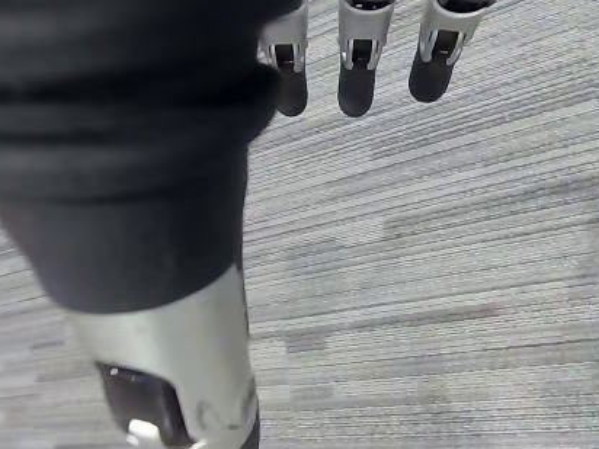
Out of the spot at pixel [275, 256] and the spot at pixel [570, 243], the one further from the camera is the spot at pixel [275, 256].
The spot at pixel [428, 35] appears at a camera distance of 13.9cm.
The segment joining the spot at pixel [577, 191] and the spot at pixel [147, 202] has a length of 60.5cm.
